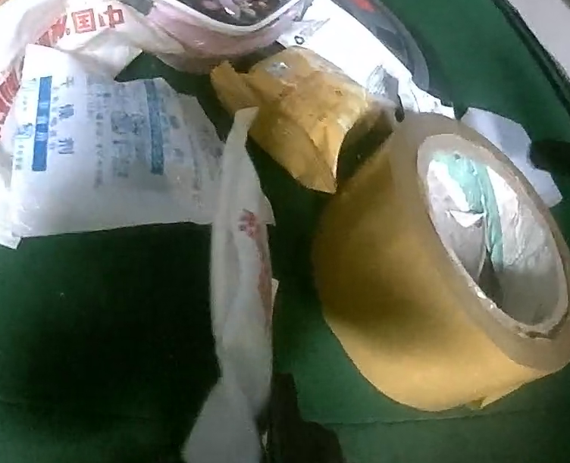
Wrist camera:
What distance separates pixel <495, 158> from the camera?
18.6cm.
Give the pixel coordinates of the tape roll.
<449, 275>
